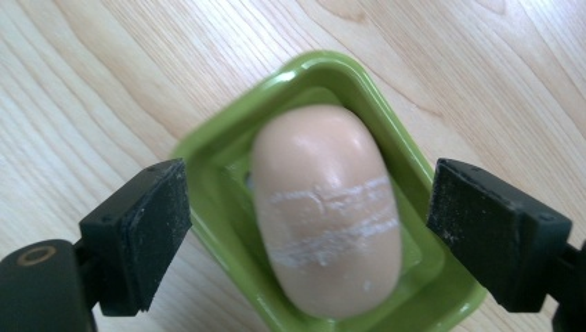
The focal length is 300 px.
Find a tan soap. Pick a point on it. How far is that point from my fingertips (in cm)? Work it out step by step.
Where the fingertips would meet: pixel (316, 183), depth ≈ 11.2 cm
Tan soap: pixel (324, 198), depth ≈ 9.7 cm
Ahead = object depth - fingertip depth = 9.7 - 11.2 = -1.5 cm
Right of the fingertips ≈ 0.1 cm
Down from the fingertips ≈ 0.4 cm
Straight-line distance = sqrt(ahead^2 + right^2 + down^2) = sqrt((-1.5)^2 + 0.1^2 + 0.4^2) = 1.6 cm
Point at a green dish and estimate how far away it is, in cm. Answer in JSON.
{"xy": [438, 293], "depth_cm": 14.3}
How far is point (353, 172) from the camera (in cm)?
9.9
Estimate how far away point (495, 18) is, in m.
0.161
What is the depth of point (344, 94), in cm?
13.0
